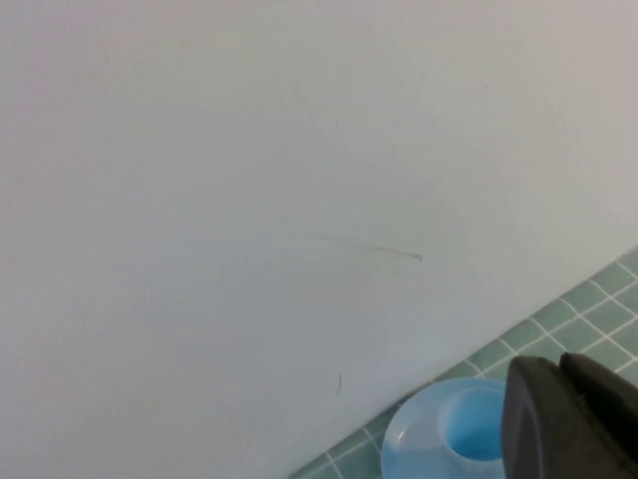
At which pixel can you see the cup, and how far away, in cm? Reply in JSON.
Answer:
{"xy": [474, 439], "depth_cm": 61.9}

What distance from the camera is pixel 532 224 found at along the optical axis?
0.624 metres

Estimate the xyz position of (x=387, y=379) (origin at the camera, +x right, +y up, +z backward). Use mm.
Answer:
(68, -140, -631)

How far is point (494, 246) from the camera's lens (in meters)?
0.612

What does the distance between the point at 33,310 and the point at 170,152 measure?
13.5 centimetres

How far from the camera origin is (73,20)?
12.61 inches

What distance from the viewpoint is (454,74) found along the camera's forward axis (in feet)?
1.520

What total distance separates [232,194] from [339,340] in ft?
0.662

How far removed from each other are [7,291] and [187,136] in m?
0.147

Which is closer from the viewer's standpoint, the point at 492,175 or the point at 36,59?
the point at 36,59

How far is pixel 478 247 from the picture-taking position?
601mm

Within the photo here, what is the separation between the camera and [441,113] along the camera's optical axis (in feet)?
1.584

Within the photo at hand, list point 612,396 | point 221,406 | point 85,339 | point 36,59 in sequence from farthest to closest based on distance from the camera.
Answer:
1. point 221,406
2. point 85,339
3. point 36,59
4. point 612,396

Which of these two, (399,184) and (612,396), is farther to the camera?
(399,184)

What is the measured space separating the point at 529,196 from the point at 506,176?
1.87 inches

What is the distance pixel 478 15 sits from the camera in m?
0.447

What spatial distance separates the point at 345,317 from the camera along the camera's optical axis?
555mm

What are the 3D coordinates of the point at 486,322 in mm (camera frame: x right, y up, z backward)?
(182, -86, -672)
